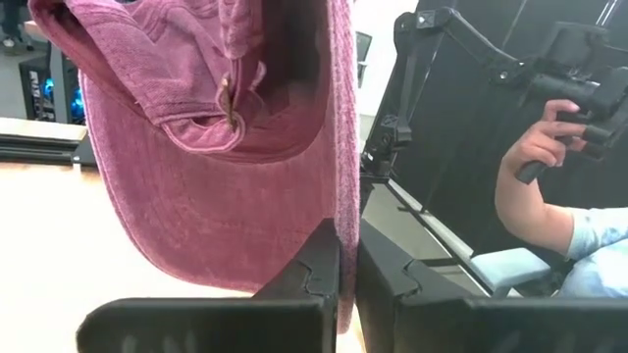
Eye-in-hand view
Prompt: Of the two, the point at 321,266 and the point at 524,270, which one is farther back?
Response: point at 524,270

Prompt: Estimate how far from the lens the point at 384,221 is. Measure in meters.
Response: 2.312

Prompt: please estimate depth for the point at 148,292
Measure in meters.
Response: 0.393

Prompt: Find the depth of the point at 143,149. Measure in meters.
Response: 0.173

Prompt: Of the two, the point at 349,338 and the point at 183,212, which is closest to the camera?
Response: point at 183,212

